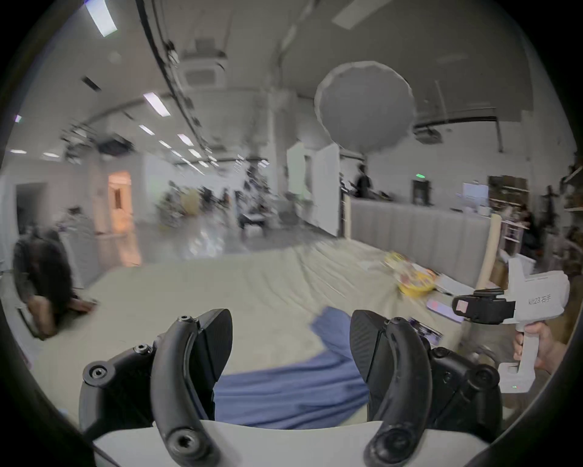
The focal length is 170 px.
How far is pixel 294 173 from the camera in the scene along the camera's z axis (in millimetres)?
4502

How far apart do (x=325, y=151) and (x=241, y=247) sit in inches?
98.96

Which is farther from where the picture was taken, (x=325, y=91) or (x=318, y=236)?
(x=318, y=236)

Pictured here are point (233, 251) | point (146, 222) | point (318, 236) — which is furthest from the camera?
point (146, 222)

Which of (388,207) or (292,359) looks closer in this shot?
(292,359)

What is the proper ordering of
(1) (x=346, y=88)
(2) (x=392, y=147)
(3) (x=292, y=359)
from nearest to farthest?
(3) (x=292, y=359), (1) (x=346, y=88), (2) (x=392, y=147)

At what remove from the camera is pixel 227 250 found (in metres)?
2.827

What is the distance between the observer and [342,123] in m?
1.204

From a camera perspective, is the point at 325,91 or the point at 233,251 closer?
the point at 325,91

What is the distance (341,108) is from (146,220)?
7.294 metres

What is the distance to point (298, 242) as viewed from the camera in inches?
123.88

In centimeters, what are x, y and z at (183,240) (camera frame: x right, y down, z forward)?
(-248.1, 15.2, 345.9)

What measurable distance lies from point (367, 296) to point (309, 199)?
363.4 centimetres

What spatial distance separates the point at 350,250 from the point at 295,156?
3915mm

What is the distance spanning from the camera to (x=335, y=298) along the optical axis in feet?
2.150

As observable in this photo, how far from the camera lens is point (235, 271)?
0.911 m

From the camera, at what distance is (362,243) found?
4.361 feet

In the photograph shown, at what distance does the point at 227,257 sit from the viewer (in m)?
1.117

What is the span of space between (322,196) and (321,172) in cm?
51.9

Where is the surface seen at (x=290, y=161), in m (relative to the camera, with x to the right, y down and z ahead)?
(-0.049, -2.113, 4.749)

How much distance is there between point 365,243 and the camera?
1.307 metres

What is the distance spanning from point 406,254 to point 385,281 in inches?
14.16

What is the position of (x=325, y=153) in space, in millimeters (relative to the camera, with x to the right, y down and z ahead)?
(693, -1643, 3228)
